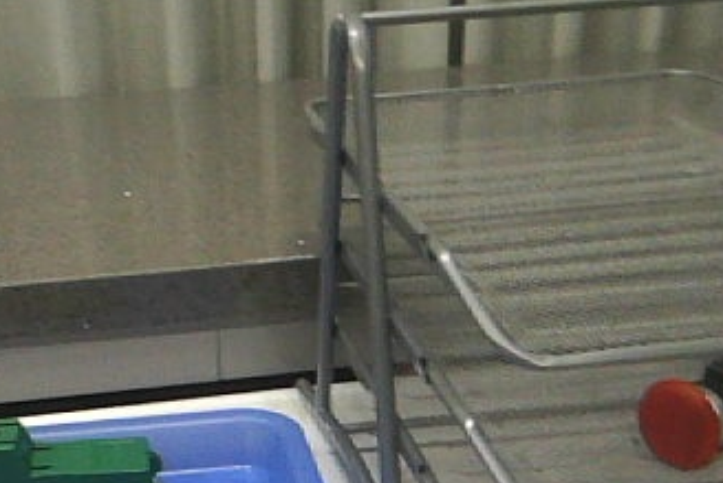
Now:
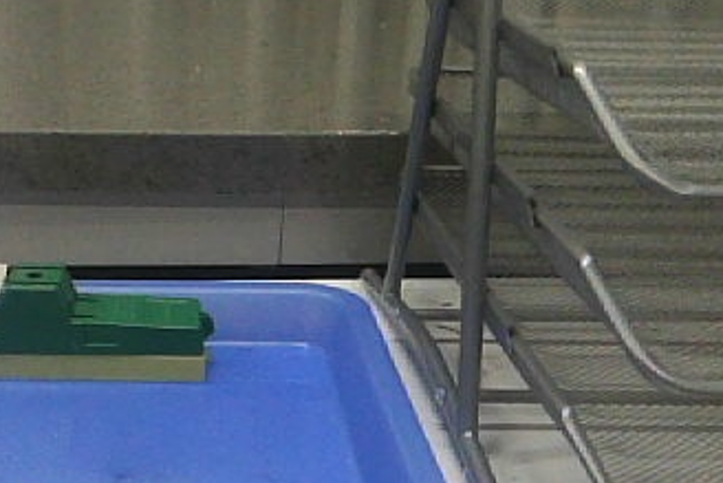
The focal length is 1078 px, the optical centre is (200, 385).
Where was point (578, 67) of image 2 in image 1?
[443, 254]
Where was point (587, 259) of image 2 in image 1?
[469, 422]
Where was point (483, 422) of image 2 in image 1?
out of view
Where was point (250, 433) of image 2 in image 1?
out of view
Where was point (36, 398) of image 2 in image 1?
out of view
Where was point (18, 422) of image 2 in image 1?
out of view
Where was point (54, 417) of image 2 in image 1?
out of view
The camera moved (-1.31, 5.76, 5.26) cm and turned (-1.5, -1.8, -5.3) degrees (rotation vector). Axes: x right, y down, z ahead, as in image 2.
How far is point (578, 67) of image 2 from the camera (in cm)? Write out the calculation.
Match in image 1: (443, 254)
Lens distortion: small
Corrected for the turn = (443, 254) rotated by (1.5, 1.8, 5.3) degrees = (492, 249)
Disparity in y = 249 - 67 = 182 px
Pixels from centre = 249 - 385 = -136 px
Depth = (focal length × move down - pixels from centre × move ahead) / disparity = (1078 × 5.76 - (-136) × 5.26) / 182 = (6209.28 - (-715.36)) / 182 = 6924.64 / 182 = 38.0 cm
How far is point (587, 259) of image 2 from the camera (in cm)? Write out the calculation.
Match in image 1: (469, 422)
Lens distortion: small
Corrected for the turn = (469, 422) rotated by (1.5, 1.8, 5.3) degrees = (502, 420)
Disparity in y = 420 - 259 = 161 px
Pixels from centre = 420 - 385 = 35 px
Depth = (focal length × move down - pixels from centre × move ahead) / disparity = (1078 × 5.76 - 35 × 5.26) / 161 = (6209.28 - 184.1) / 161 = 6025.18 / 161 = 37.4 cm
